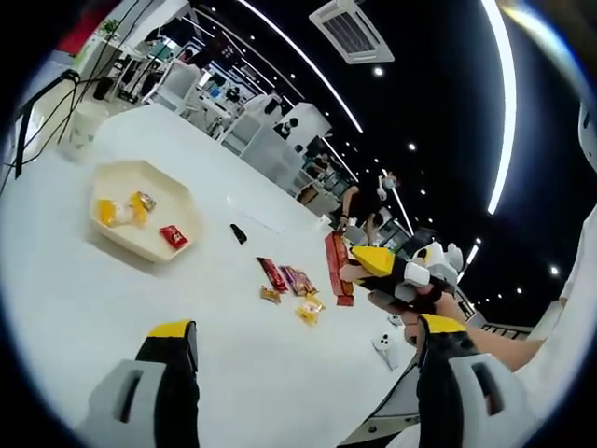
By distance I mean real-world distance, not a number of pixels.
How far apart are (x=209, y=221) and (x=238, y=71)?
6.632 meters

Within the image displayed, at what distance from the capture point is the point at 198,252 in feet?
0.941

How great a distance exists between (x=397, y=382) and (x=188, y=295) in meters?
0.597

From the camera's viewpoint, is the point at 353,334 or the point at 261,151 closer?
the point at 353,334

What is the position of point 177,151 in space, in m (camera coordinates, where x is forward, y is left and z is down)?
(0.467, 0.376, -0.229)

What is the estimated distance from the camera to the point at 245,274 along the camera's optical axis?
344 millimetres

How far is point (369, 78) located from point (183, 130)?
3.343m

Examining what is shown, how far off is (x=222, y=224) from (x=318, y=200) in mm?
4425

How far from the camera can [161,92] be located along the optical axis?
1.151 metres

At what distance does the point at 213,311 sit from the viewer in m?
0.226

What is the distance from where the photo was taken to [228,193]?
21.61 inches

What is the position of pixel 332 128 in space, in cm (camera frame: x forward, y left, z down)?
(523.7, -85.6, -295.9)

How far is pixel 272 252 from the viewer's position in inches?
19.66

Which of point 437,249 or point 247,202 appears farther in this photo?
point 247,202

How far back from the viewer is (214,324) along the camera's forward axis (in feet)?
0.692

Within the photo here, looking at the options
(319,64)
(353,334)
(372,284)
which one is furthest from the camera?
(319,64)

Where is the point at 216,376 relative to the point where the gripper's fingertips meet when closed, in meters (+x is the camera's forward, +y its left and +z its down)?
(0.029, 0.092, 0.111)

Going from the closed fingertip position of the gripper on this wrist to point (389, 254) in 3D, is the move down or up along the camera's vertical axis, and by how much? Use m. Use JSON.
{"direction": "up", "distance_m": 0.022}

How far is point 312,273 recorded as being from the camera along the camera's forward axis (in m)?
0.586

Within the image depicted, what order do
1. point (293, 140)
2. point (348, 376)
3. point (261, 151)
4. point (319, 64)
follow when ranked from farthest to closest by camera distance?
point (293, 140), point (319, 64), point (261, 151), point (348, 376)

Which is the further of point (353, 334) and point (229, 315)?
point (353, 334)

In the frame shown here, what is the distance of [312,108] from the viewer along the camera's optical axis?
199.12 inches

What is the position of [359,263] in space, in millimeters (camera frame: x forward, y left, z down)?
(209, -62, 39)

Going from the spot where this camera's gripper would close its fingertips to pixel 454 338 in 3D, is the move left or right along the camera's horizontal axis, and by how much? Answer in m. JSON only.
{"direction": "right", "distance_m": 0.075}

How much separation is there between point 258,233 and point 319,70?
12.564ft

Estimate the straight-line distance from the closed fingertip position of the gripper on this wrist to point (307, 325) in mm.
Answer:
277

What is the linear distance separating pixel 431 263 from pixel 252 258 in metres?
0.336
